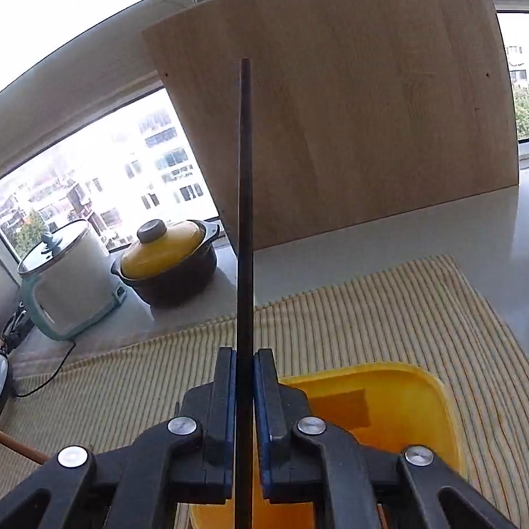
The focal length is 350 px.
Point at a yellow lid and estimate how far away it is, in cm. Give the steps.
Pixel: (160, 245)
Edges: (120, 264), (198, 224)
Apparent size = √((198 - 120)² + (264 - 224)²) = 88 px
Actual size ≈ 14.4 cm
Distance from the camera = focal length × actual size / apparent size = 350 × 14.4 / 88 = 57.3 cm
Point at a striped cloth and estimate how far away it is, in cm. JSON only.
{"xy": [417, 311], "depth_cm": 36.7}
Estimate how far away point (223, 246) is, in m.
0.656
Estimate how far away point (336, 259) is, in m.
0.510
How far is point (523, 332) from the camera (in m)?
0.285
